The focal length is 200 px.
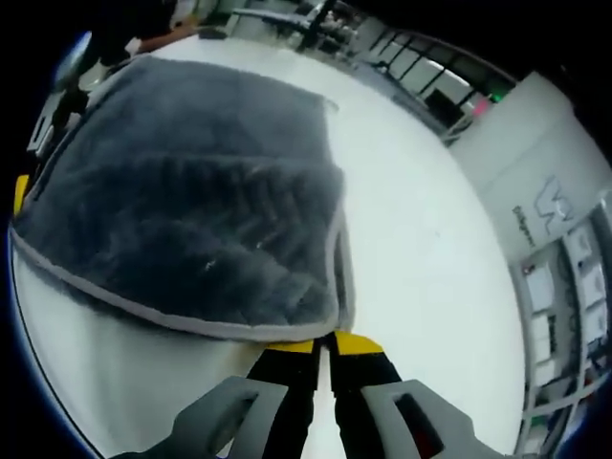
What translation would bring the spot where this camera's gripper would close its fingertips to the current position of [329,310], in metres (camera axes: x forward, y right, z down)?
(-0.021, -0.005, -0.016)

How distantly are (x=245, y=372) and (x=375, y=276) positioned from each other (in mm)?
120

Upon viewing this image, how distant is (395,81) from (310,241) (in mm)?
2879

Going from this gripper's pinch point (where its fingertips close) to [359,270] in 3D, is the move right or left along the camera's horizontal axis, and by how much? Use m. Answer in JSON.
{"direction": "right", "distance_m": 0.021}

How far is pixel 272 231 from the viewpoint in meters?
0.127

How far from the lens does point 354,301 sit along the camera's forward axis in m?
0.138

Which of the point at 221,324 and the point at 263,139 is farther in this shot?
the point at 263,139

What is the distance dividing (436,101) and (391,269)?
3.843 m

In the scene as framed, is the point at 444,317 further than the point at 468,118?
No

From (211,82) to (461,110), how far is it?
355.3cm

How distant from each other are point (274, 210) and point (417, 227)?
7.19 inches

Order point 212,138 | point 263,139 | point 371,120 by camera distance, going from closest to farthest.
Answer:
point 212,138 → point 263,139 → point 371,120

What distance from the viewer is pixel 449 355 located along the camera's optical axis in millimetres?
161

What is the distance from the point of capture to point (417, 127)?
0.616m

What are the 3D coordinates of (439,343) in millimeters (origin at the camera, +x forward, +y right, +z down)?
(161, 124, 108)

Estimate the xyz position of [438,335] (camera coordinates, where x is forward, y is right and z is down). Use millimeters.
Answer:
(166, 124, 100)

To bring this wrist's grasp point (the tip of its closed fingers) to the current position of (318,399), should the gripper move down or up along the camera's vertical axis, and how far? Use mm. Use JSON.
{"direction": "down", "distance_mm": 42}

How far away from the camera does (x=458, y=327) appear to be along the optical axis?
0.620 ft

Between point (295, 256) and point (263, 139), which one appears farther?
point (263, 139)

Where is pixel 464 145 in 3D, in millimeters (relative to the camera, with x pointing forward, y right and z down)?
(1881, 1857, -1188)

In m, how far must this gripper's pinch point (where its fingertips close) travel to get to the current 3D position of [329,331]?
0.032

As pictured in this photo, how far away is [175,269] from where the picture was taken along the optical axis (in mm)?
86

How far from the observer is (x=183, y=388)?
65mm

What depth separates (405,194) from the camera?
0.259 meters

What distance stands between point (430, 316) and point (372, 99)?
23.47 inches

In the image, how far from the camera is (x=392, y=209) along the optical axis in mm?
220

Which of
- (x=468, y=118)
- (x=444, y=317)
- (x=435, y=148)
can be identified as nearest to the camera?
(x=444, y=317)
